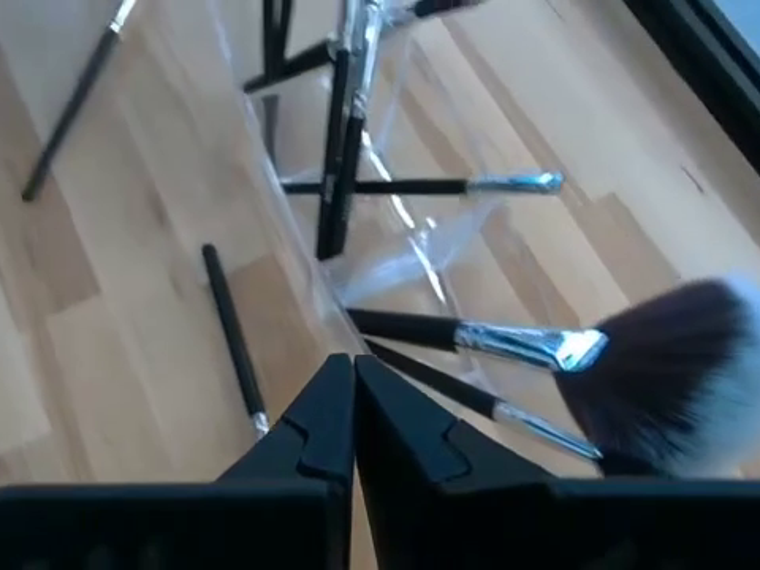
What's the image-vertical offset of the slim black makeup brush at pixel (113, 34) from the gripper's line in the wrist camera?
A) 9 cm up
B) 9 cm down
A) 9 cm up
Advance the TCP 9 cm along its approach direction: would it remain short of the slim black makeup brush at pixel (113, 34)?
A) Yes
B) No
A) Yes
Is the slim black makeup brush at pixel (113, 34) on the left or right of the gripper as seen in the photo?
A) right
B) left
B) left
